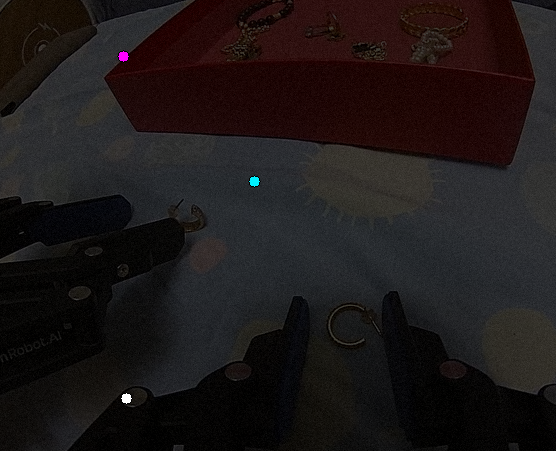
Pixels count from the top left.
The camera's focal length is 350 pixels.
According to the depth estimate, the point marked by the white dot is 7 cm from the camera.
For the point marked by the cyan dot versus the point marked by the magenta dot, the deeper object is the point marked by the magenta dot.
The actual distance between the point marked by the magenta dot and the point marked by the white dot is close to 37 cm.
